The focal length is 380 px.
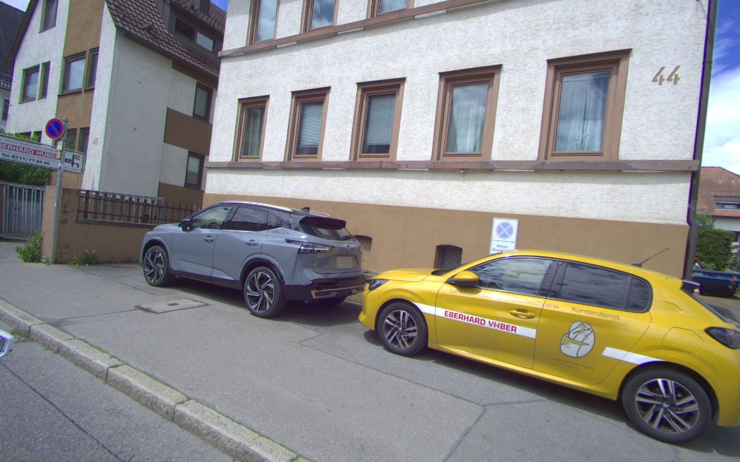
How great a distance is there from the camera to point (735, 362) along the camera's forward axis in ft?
10.2

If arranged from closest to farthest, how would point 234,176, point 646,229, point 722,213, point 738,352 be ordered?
point 738,352, point 646,229, point 234,176, point 722,213

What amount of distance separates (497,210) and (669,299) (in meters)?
3.18

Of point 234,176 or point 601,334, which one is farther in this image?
point 234,176

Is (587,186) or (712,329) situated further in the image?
(587,186)

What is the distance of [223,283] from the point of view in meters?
5.88

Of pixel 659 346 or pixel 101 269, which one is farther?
pixel 101 269

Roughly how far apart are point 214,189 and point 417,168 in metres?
5.87

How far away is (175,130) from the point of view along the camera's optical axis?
15313 millimetres

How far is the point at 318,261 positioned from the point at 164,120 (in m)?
12.9

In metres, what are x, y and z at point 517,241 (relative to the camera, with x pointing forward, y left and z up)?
(6.18, -2.37, -0.01)

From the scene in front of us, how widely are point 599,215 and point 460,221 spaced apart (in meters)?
2.09

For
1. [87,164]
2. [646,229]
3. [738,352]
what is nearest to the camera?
[738,352]

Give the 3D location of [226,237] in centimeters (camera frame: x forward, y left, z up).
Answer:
(588, 225, 6)

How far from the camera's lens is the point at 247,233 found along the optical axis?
18.7 ft

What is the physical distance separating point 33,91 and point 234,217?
17679 mm

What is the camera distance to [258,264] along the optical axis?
5.72 meters

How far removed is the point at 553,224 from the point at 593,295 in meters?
1.43

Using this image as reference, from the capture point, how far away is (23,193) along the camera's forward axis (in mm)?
11872

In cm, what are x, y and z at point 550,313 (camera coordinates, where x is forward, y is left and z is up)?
(374, -176, -69)

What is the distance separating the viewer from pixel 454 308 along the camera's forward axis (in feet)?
13.7

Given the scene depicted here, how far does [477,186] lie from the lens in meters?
6.58

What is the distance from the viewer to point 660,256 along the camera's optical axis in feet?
17.1
